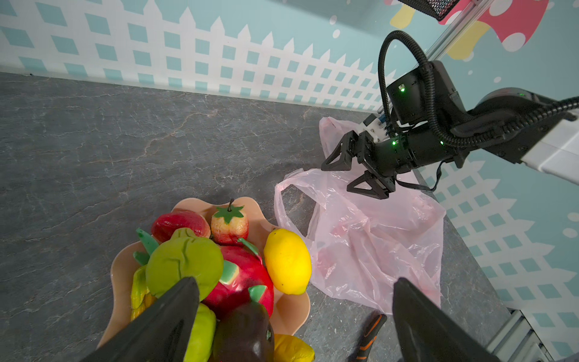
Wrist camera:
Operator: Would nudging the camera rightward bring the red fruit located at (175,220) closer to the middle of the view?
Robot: no
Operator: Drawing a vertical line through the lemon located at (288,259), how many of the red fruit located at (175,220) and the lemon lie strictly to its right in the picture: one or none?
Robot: none
